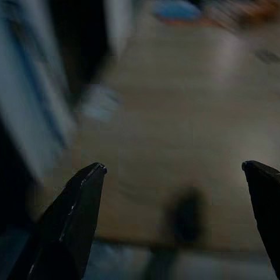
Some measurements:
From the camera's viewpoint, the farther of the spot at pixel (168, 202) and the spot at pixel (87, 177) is the spot at pixel (168, 202).
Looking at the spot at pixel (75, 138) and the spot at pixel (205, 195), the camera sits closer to the spot at pixel (205, 195).
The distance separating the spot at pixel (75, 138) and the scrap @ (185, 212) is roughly 113 mm.
